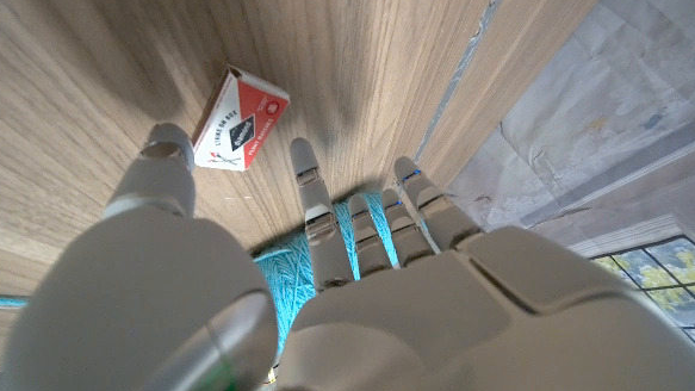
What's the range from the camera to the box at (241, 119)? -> 143 millimetres
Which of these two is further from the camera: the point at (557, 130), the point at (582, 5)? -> the point at (557, 130)
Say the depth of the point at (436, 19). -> 202 millimetres
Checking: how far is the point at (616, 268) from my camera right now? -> 486 millimetres
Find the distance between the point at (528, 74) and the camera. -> 435 millimetres
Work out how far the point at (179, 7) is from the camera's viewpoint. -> 102 millimetres
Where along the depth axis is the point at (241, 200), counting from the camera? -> 218 millimetres
